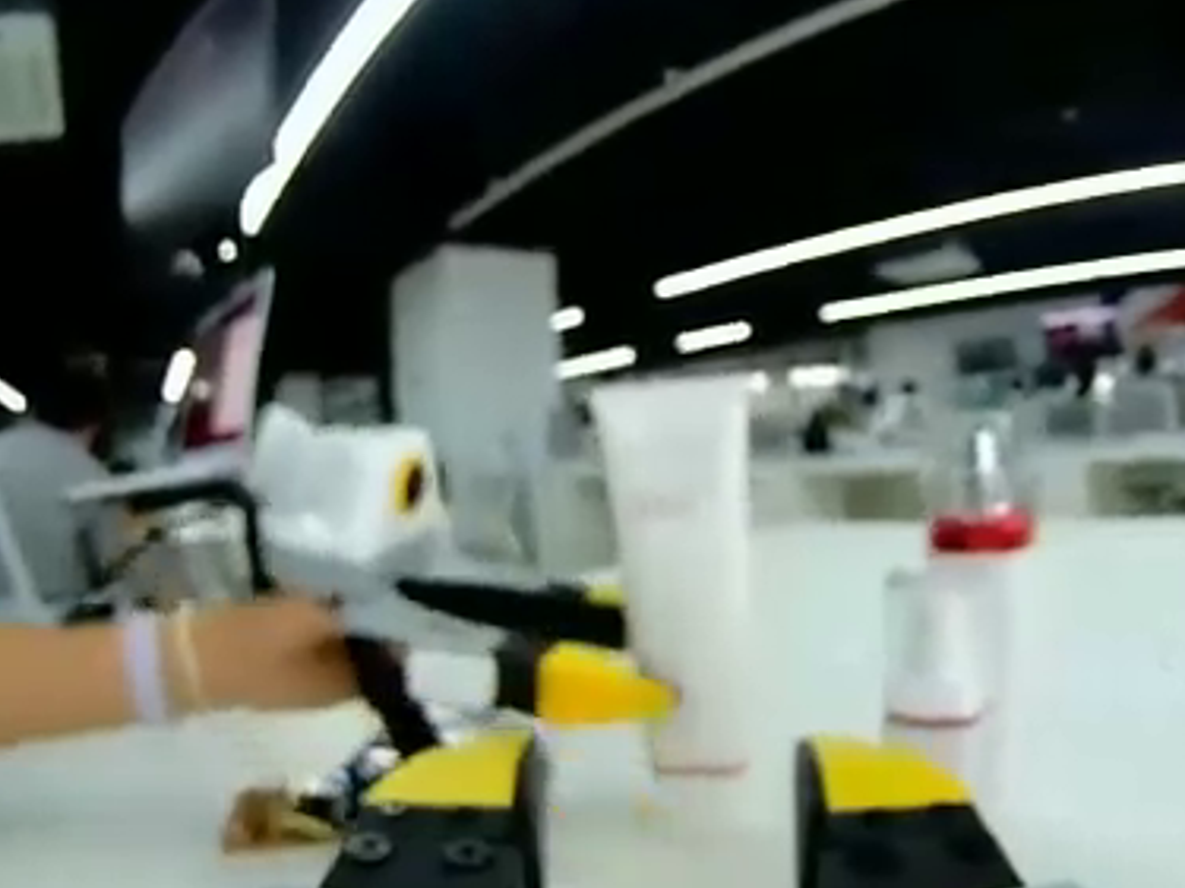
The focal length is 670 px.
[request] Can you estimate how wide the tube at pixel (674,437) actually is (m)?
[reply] 0.048 m
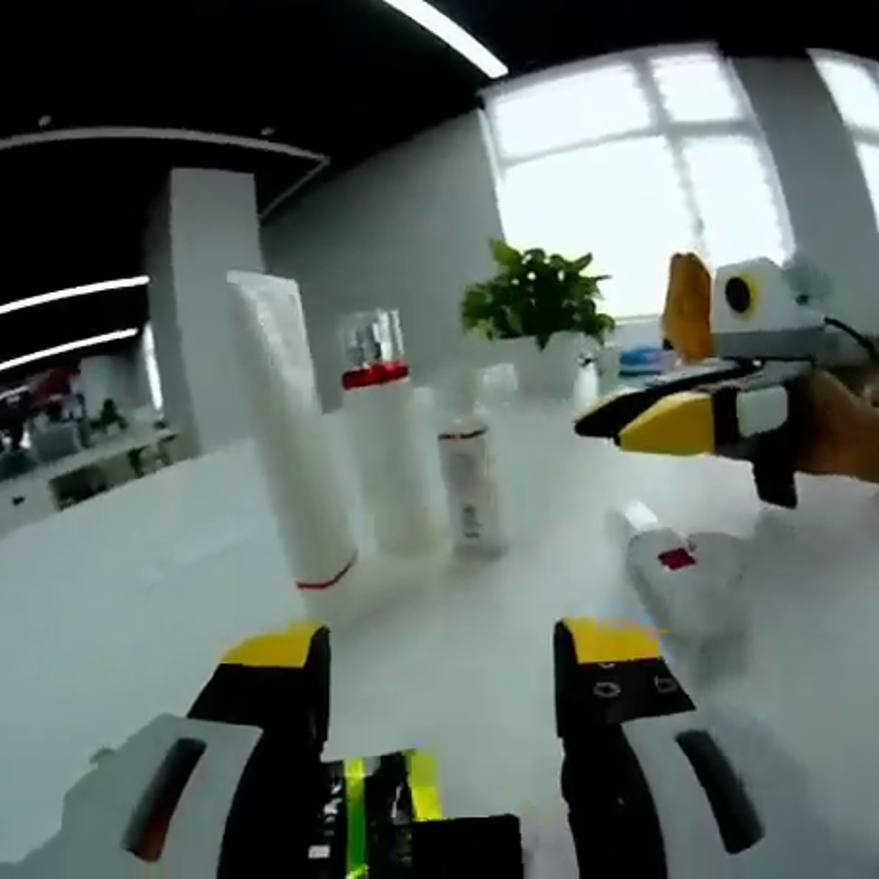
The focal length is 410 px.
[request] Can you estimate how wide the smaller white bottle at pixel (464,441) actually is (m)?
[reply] 0.029 m
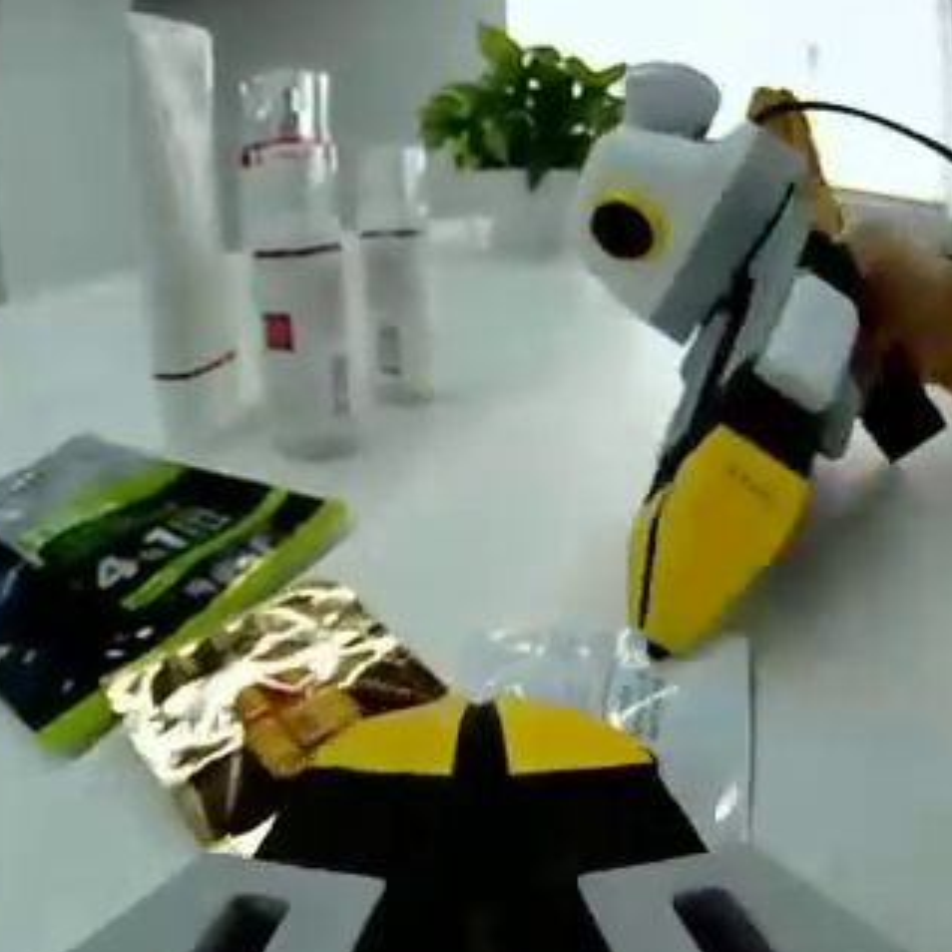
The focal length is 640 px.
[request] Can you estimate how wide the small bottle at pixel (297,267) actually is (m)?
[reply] 0.035 m
